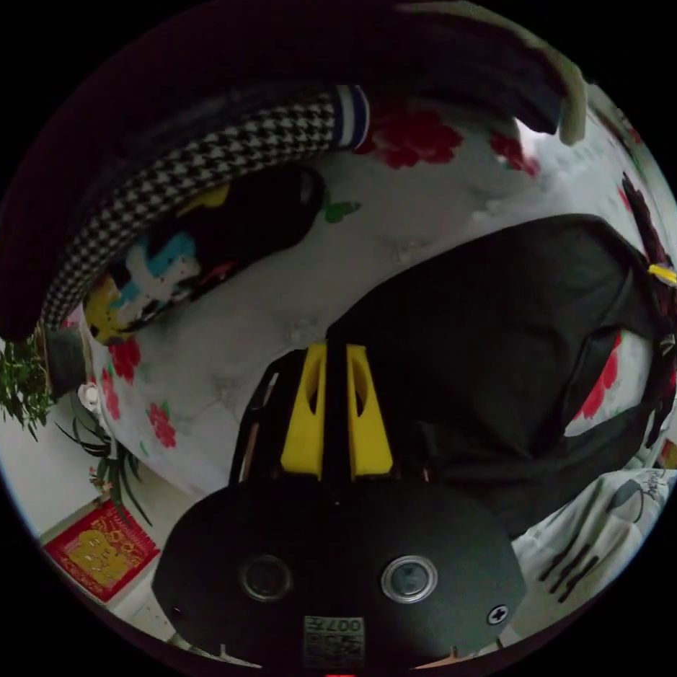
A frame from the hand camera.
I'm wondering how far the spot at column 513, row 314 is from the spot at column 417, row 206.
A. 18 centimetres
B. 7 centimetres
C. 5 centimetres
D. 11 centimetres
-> A
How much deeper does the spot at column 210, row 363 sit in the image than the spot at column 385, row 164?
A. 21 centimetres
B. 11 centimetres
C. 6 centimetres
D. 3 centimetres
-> C
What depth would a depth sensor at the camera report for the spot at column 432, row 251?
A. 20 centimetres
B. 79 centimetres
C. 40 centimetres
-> A
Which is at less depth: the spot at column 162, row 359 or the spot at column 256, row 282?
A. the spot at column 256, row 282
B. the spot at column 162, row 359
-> A
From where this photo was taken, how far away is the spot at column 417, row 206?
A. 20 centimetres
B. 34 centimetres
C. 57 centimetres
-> A
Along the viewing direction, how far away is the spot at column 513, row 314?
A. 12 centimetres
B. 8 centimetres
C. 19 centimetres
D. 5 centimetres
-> C
